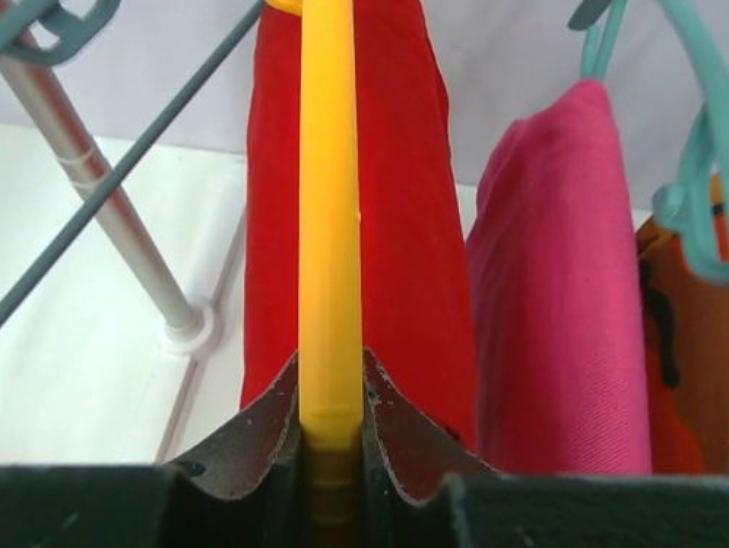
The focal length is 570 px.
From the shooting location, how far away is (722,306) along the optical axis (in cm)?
25.9

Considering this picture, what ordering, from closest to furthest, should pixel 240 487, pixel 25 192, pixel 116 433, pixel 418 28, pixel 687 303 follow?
pixel 240 487 < pixel 418 28 < pixel 687 303 < pixel 116 433 < pixel 25 192

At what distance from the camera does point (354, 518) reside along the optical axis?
9.4cm

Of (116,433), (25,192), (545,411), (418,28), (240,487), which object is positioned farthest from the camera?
(25,192)

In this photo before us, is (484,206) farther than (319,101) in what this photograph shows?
Yes

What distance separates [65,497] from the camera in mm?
33

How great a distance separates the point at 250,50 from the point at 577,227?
35.1 cm

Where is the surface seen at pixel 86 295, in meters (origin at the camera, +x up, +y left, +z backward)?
(-0.022, 0.273, -0.553)

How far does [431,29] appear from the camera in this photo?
45.6 centimetres

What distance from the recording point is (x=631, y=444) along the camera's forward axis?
21.3 cm

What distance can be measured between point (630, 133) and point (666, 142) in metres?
0.04

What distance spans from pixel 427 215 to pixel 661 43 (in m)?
0.34

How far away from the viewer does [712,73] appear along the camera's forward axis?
180 millimetres

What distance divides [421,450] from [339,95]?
6.9cm

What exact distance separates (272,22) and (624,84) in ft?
1.13

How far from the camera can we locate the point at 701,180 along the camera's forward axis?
177mm

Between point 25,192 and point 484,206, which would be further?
point 25,192

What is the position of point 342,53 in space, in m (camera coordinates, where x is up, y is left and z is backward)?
(0.045, 0.005, -0.116)

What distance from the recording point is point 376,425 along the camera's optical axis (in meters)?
0.09

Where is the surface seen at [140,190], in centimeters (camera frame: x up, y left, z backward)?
(8.9, 24.0, -60.8)

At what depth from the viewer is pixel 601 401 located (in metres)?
0.22

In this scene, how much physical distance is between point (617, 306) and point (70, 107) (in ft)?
0.87
